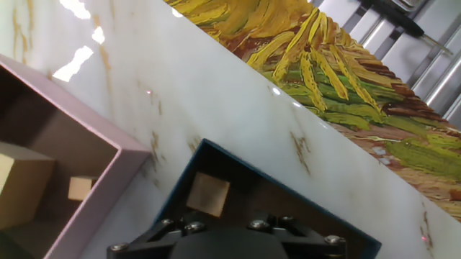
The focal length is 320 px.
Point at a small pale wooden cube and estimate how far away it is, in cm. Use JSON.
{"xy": [207, 194], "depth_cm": 28.4}
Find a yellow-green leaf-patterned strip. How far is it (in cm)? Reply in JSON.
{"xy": [346, 79], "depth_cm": 31.2}
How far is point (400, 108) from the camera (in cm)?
30.7
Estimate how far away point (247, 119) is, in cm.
31.3
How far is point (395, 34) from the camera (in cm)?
31.6
